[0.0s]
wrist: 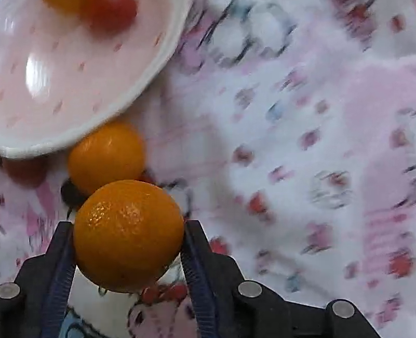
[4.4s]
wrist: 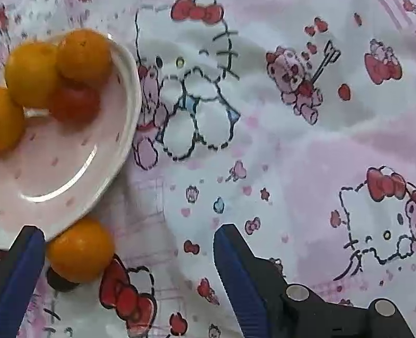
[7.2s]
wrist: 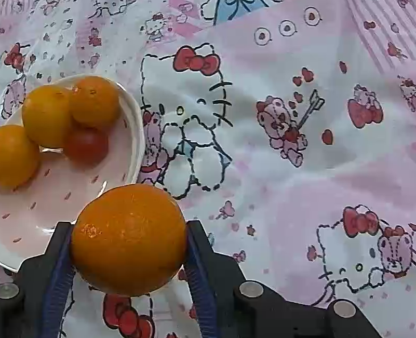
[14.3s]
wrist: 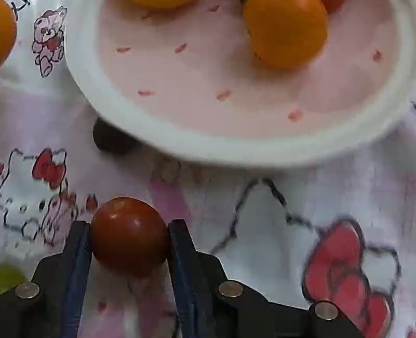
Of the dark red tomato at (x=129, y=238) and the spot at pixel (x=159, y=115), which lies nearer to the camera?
The dark red tomato at (x=129, y=238)
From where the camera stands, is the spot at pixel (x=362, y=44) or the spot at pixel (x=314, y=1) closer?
The spot at pixel (x=314, y=1)
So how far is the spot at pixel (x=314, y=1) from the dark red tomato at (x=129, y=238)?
12.5 cm
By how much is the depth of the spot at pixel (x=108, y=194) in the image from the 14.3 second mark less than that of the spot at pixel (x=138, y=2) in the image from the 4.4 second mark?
9.3 cm
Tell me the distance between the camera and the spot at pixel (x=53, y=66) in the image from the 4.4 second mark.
22.0 cm
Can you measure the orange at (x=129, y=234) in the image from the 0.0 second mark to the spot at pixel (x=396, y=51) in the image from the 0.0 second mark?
18.0 cm
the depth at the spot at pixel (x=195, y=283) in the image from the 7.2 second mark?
9.9 cm
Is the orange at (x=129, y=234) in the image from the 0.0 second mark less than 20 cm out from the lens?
Yes
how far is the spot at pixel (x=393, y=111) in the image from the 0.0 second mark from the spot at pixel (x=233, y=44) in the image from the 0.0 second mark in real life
9.6 cm
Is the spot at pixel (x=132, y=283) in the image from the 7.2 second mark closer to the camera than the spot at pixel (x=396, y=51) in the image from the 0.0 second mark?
Yes
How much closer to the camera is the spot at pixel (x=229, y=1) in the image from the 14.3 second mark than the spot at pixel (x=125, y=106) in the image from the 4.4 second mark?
4.5 cm
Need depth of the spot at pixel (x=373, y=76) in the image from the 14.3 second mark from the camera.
13.4 cm
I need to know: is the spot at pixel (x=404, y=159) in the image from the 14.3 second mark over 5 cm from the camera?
Yes
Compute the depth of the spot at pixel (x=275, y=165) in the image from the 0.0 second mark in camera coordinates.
15.2 cm
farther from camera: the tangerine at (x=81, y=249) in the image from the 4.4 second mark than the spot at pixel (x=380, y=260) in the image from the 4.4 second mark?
Yes
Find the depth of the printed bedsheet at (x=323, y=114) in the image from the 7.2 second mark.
21.4 cm
